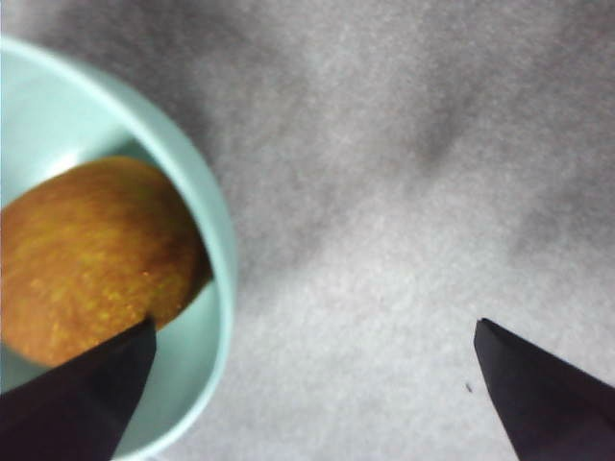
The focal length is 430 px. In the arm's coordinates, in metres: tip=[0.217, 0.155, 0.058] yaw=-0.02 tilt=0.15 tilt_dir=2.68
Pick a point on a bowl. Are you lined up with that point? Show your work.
Bowl: pixel (69, 114)
Where the gripper would land: (331, 278)
Gap right in the picture ~ -0.086 m
Gap up in the picture ~ 0.056 m
Picture right, in the arm's axes = (cos(yaw), sin(yaw)) = (cos(-0.02), sin(-0.02)) = (1.000, -0.020)
Picture up, in the arm's axes = (-sin(yaw), cos(yaw)) = (0.020, 1.000)
Move = gap right * picture right + gap up * picture up = -0.086 * (1.000, -0.020) + 0.056 * (0.020, 1.000) = (-0.085, 0.058) m
Goal = tip + move = (0.217, 0.155) + (-0.085, 0.058) = (0.132, 0.213) m
Distance to move = sqrt((-0.085)**2 + 0.058**2) = 0.103 m
Lined up (within 0.02 m)? 0.103 >= 0.02, so no
